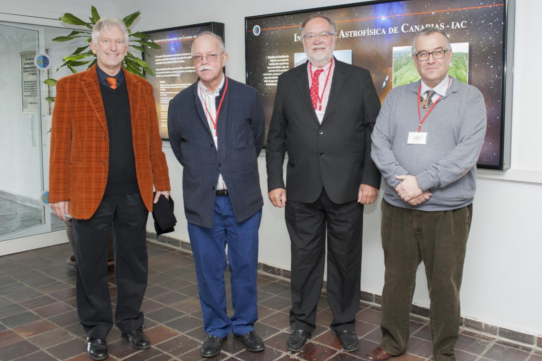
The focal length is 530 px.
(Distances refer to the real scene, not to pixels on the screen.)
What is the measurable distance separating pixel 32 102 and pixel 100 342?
11.0 feet

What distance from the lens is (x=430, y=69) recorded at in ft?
8.80

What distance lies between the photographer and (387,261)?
295 cm

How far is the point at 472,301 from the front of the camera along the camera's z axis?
343 centimetres

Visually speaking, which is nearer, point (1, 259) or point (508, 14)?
point (508, 14)

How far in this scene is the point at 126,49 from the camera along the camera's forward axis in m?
3.08

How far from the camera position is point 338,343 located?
3202 millimetres

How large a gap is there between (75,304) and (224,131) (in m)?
1.95

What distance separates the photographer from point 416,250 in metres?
2.86

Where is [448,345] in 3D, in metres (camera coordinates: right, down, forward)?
(0.96, 0.89, 2.83)

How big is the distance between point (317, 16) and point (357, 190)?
1026 millimetres

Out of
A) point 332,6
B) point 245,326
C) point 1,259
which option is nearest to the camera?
point 245,326

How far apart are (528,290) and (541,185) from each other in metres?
0.65

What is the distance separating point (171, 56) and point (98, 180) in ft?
8.52

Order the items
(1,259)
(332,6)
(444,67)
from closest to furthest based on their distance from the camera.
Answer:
(444,67)
(332,6)
(1,259)

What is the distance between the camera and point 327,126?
2994mm

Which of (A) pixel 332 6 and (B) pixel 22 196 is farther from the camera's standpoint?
(B) pixel 22 196

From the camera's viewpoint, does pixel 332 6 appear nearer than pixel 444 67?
No

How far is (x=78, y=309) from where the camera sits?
10.4ft

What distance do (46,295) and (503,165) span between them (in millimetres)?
3462

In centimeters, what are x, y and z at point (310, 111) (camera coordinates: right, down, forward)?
(23, -40, 304)

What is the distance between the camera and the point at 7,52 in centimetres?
530

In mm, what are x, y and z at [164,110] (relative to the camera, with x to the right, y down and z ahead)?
(-1098, -716, 5442)
